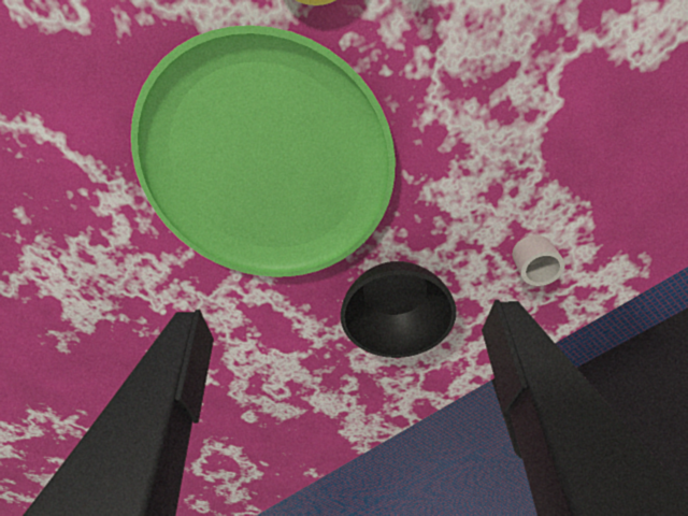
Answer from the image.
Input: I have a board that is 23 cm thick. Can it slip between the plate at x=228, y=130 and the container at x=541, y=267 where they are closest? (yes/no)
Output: No.
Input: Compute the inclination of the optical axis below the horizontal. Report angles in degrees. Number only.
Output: 56
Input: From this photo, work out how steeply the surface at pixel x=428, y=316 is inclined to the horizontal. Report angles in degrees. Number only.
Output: 60
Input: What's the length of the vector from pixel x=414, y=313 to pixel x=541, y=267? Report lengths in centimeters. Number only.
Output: 11
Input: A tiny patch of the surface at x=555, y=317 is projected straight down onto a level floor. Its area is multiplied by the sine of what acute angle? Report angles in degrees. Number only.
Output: 90
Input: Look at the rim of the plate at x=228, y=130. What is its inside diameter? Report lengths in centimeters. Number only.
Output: 18
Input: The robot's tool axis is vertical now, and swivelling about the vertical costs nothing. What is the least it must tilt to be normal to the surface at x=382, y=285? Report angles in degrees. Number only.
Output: 0
